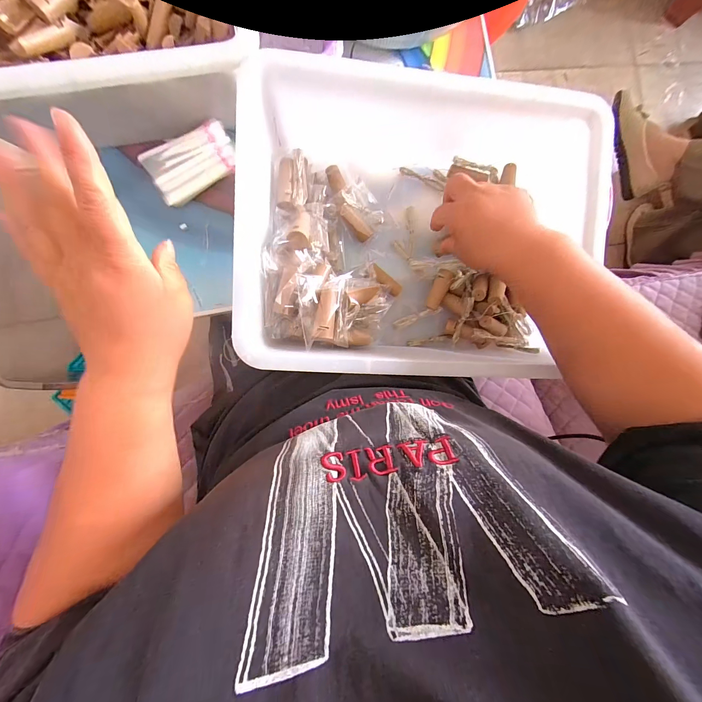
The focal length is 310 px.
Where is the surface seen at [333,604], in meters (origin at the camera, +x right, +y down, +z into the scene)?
(-0.009, 0.129, 0.158)

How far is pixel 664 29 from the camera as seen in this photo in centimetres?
103.4

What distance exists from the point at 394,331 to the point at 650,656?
0.334m

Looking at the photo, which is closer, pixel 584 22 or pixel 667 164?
pixel 667 164

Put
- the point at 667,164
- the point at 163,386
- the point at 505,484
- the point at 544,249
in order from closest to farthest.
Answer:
the point at 505,484, the point at 163,386, the point at 544,249, the point at 667,164

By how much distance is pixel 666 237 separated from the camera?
0.866 m

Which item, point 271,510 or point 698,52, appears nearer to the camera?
point 271,510

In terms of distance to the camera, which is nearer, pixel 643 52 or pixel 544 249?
pixel 544 249

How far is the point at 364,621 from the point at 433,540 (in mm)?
51

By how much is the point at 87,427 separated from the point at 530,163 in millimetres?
515

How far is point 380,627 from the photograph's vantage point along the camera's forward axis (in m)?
0.152

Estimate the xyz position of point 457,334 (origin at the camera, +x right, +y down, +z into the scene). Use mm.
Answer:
(135, -21, 392)

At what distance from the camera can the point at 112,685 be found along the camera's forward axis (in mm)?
130

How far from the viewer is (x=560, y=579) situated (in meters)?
0.143

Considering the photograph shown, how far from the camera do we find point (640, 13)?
1009 millimetres

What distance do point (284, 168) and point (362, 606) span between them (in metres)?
0.384

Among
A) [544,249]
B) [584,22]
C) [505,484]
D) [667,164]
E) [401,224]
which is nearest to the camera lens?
[505,484]

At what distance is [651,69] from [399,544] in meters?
1.689

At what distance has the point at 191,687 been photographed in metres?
0.130

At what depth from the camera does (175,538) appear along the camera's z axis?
7.13 inches

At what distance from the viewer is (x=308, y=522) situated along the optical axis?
0.581ft

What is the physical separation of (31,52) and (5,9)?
47mm

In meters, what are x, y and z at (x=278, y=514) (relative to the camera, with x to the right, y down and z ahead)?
(-0.042, 0.094, 0.179)
